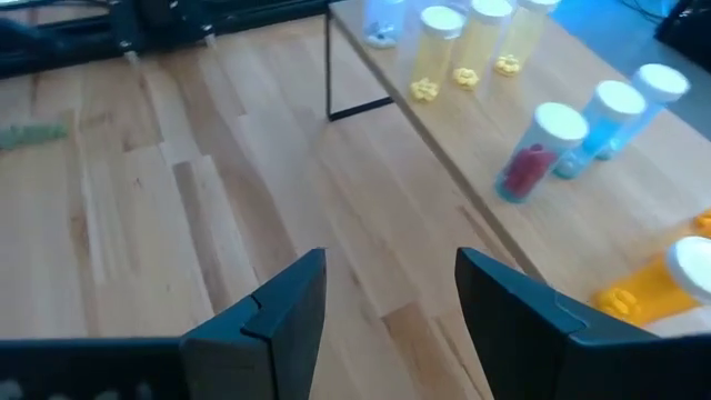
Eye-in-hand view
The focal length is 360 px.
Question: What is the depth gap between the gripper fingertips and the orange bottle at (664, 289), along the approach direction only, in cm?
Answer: 3.4 centimeters ahead.

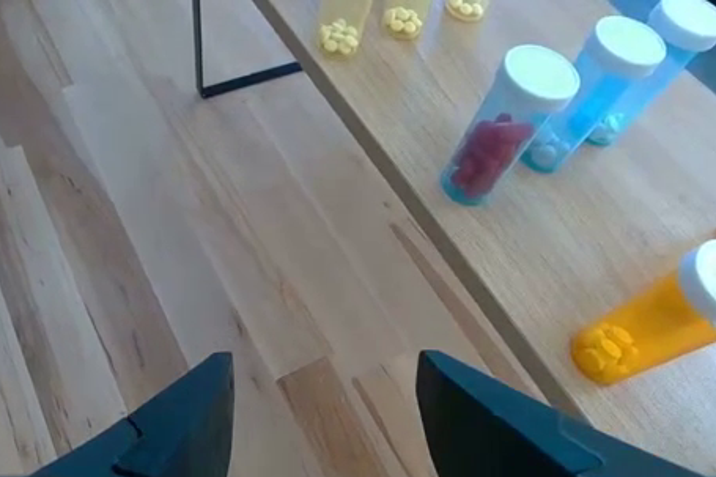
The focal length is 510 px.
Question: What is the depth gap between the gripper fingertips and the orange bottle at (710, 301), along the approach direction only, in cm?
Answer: 2.9 centimeters ahead.

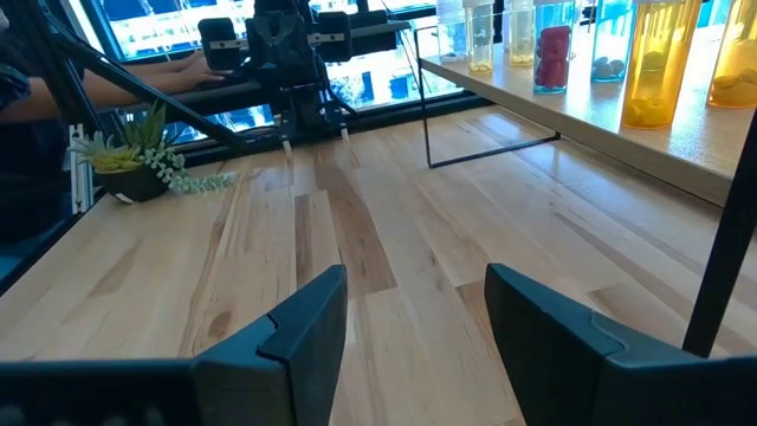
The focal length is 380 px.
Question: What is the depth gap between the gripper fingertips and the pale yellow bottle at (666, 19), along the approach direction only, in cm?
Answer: 8.3 centimeters ahead.

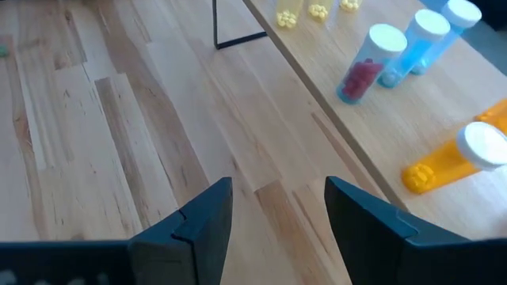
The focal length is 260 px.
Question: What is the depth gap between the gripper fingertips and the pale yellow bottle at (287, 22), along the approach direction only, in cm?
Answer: 17.9 centimeters ahead.

